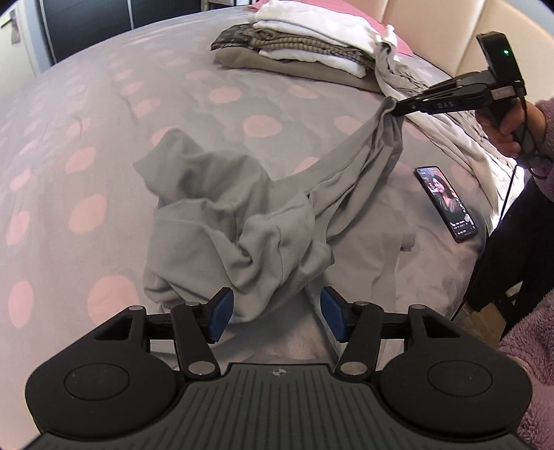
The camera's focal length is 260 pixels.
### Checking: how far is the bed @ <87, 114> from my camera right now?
Roughly 46.3 centimetres.

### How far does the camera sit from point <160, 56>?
I'd say 65.8 centimetres.

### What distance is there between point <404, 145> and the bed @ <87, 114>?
Best guess: 74.4 centimetres.

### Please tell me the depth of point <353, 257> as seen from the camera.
About 32.3 centimetres from the camera.

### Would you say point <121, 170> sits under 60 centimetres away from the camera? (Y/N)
Y

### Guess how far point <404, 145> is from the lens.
It's about 47.3 centimetres away.

